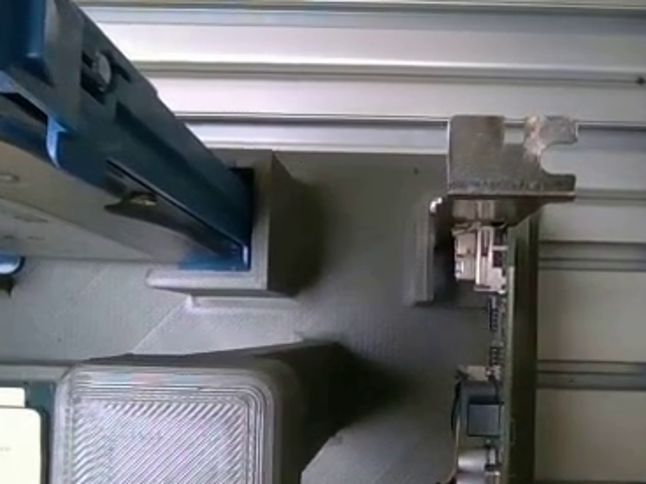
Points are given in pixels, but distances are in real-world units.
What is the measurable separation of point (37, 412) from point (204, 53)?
0.418ft

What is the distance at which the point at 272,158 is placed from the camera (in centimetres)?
19.3

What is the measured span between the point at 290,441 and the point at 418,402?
0.135m

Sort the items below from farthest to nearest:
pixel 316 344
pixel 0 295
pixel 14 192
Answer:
pixel 0 295
pixel 316 344
pixel 14 192

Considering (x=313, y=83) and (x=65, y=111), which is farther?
(x=313, y=83)

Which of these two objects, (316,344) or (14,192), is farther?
(316,344)

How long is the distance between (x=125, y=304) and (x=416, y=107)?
0.114 m

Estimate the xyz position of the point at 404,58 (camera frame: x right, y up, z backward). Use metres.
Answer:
(0.028, 0.061, -0.236)

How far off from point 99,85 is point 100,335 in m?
0.141

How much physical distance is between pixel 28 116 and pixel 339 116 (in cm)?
14.8

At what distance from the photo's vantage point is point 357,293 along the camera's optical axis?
0.221 meters

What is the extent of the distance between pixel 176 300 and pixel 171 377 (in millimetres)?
147

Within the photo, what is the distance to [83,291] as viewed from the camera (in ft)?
0.761

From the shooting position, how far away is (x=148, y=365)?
85mm

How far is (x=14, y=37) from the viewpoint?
8.2 centimetres

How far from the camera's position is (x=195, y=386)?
83 millimetres

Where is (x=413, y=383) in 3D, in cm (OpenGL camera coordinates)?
(2.9, -4.5, -21.5)

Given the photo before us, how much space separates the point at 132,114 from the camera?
117mm

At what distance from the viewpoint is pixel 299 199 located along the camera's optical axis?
22.4 cm

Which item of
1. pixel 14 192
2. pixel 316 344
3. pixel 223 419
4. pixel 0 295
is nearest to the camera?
pixel 223 419

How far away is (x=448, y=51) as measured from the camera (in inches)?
9.22

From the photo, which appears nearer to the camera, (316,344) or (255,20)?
(316,344)

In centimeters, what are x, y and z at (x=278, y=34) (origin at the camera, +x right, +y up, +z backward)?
(-1.4, 6.9, -24.3)
